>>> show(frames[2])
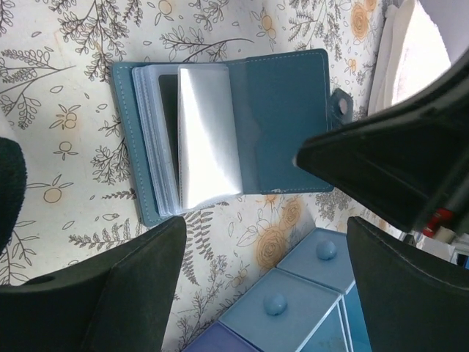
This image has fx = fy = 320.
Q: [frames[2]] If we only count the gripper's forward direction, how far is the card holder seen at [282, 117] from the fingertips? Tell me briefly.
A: Estimated 0.089 m.
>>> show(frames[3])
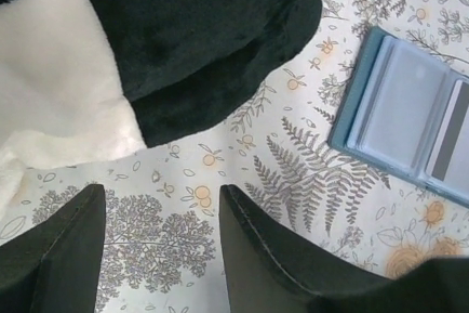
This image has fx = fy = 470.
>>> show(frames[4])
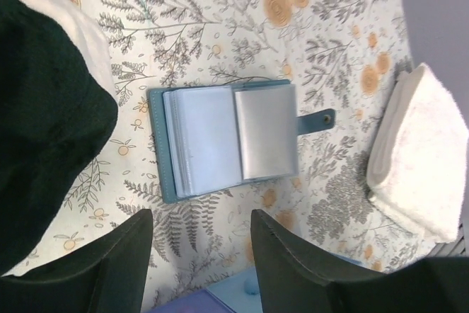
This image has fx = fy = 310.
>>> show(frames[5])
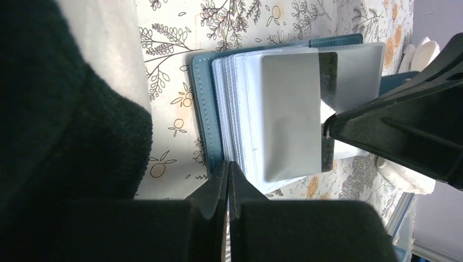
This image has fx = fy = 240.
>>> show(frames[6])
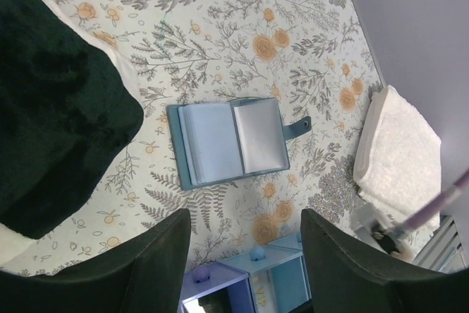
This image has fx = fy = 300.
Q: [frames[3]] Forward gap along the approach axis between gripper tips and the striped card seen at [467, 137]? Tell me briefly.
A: 0.165 m or so.
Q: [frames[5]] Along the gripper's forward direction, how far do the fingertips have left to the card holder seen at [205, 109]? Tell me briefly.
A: Roughly 0.016 m ahead of the tips.
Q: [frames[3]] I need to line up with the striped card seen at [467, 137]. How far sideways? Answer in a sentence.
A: It's 0.253 m to the right.
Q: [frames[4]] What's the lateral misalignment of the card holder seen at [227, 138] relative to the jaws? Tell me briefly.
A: About 0.021 m to the right.
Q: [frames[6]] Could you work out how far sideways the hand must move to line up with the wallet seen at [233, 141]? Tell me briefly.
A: Close to 0.021 m to the left.
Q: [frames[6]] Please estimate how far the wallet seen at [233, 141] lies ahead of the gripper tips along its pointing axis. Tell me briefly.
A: 0.198 m or so.
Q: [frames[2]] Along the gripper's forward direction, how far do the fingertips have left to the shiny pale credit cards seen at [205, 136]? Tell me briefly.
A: Roughly 0.077 m ahead of the tips.
